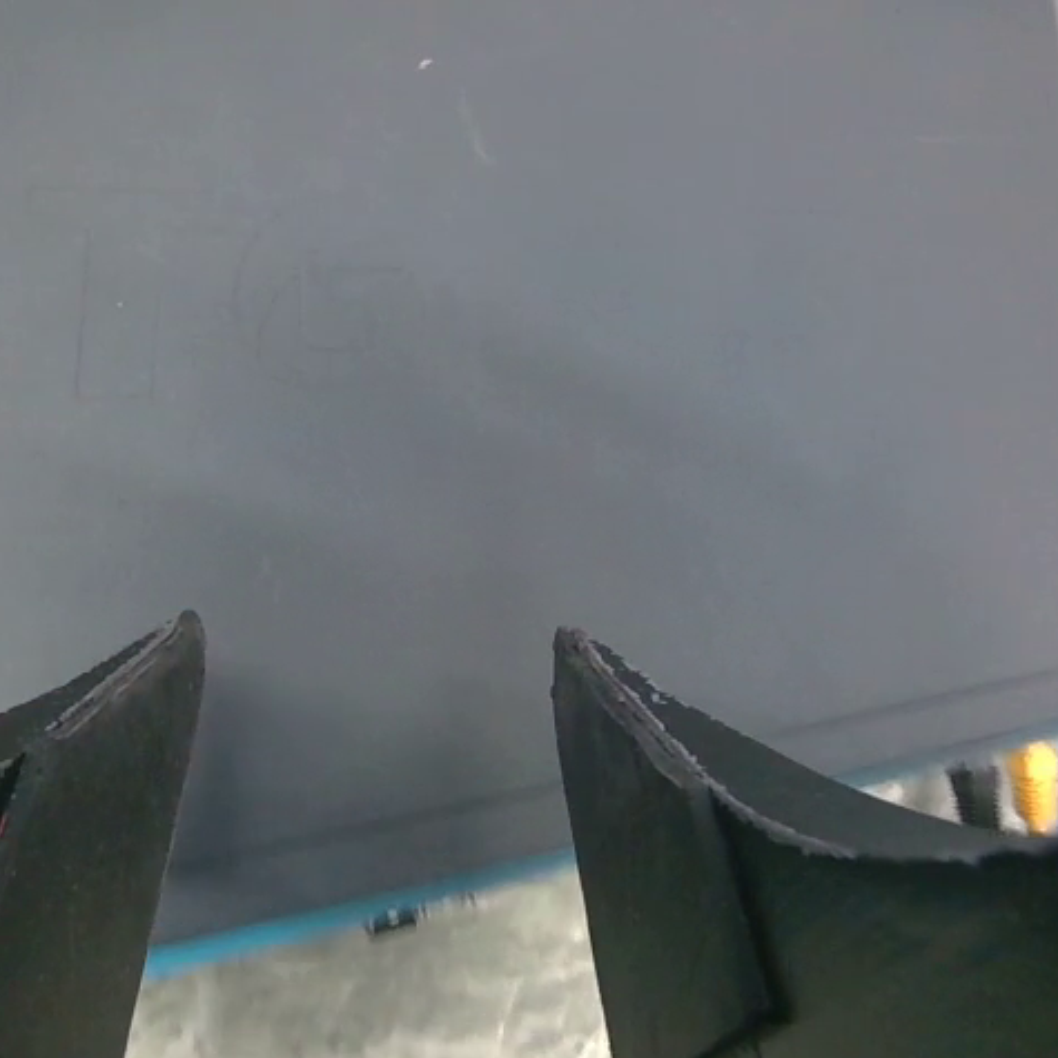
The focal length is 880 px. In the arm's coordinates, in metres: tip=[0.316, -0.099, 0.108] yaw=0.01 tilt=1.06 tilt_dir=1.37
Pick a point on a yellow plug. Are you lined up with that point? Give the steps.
Yellow plug: pixel (1034, 767)
Going straight down, the gripper lands at: (301, 648)
Error right in the picture ≈ 0.252 m
Error up in the picture ≈ -0.035 m
Picture right, in the arm's axes = (cos(yaw), sin(yaw)) = (cos(0.01), sin(0.01)) = (1.000, 0.010)
Picture up, in the arm's axes = (-sin(yaw), cos(yaw)) = (-0.010, 1.000)
Move = error right * picture right + error up * picture up = 0.252 * (1.000, 0.010) + (-0.035) * (-0.010, 1.000) = (0.252, -0.032) m
Target = tip + move = (0.316, -0.099) + (0.252, -0.032) = (0.568, -0.131) m
Distance to move = sqrt(0.252^2 + (-0.032)^2) = 0.254 m
Lined up (within 0.02 m)? 0.254 >= 0.02, so no
